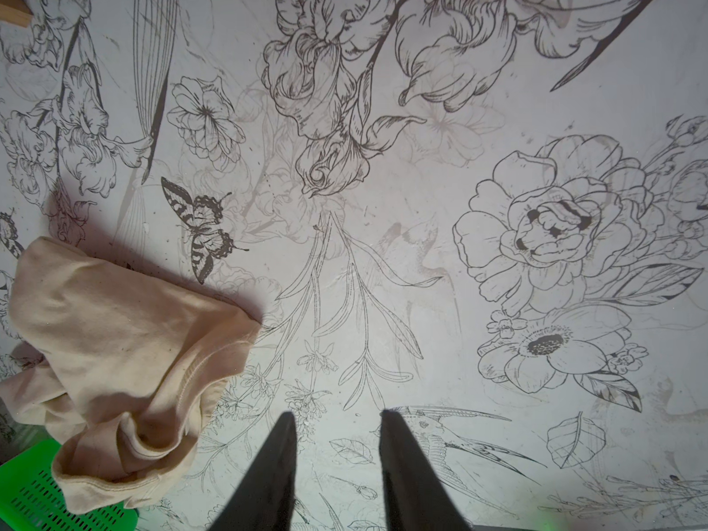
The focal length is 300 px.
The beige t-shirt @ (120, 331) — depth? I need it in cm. 24.5
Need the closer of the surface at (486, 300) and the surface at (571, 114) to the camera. surface at (571, 114)
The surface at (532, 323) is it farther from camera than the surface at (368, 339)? nope
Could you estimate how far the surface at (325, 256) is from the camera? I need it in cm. 23.4
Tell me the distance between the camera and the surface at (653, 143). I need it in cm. 16.6
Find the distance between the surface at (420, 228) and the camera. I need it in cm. 21.0
